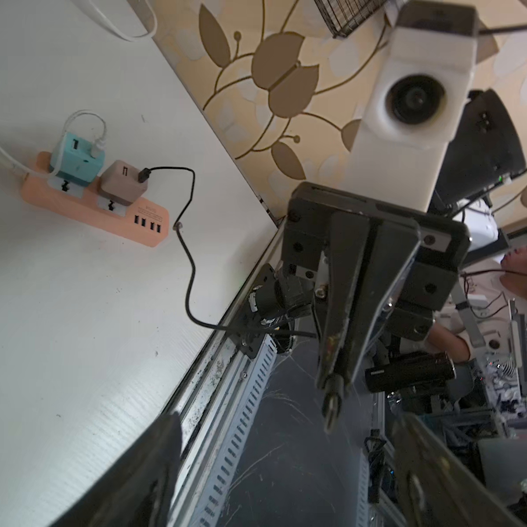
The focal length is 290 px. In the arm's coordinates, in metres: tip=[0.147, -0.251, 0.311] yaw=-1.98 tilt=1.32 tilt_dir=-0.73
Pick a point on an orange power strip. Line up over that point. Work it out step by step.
Orange power strip: pixel (138, 222)
Where the gripper would land: (4, 487)
Offset right in the picture ≈ 0.000 m
Offset up in the picture ≈ 0.266 m
Picture right, in the arm's axes = (cos(yaw), sin(yaw)) = (cos(-1.98), sin(-1.98)) = (-0.398, -0.917)
Picture up, in the arm's axes = (-sin(yaw), cos(yaw)) = (0.917, -0.398)
Move = offset right · picture right + offset up · picture up = 0.000 · (-0.398, -0.917) + 0.266 · (0.917, -0.398) = (0.244, -0.106) m
Target = tip + move = (0.147, -0.251) + (0.244, -0.106) = (0.391, -0.357) m
Length of the move = √(0.244² + (-0.106)²) = 0.266 m
Lined up before the move (within 0.02 m)? 0.266 ≥ 0.02, so no
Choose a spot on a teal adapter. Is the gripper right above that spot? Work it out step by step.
Teal adapter: pixel (79, 171)
Where the gripper would land: (4, 487)
Offset right in the picture ≈ -0.081 m, ignoring height (the point only appears right of the landing spot because of the viewpoint)
Offset up in the picture ≈ 0.257 m
Picture right, in the arm's axes = (cos(yaw), sin(yaw)) = (cos(-1.98), sin(-1.98)) = (-0.398, -0.917)
Picture up, in the arm's axes = (-sin(yaw), cos(yaw)) = (0.917, -0.398)
Move = offset right · picture right + offset up · picture up = -0.081 · (-0.398, -0.917) + 0.257 · (0.917, -0.398) = (0.268, -0.028) m
Target = tip + move = (0.147, -0.251) + (0.268, -0.028) = (0.415, -0.279) m
Length of the move = √(0.268² + (-0.028)²) = 0.269 m
Lined up (within 0.02 m)? 0.269 ≥ 0.02, so no
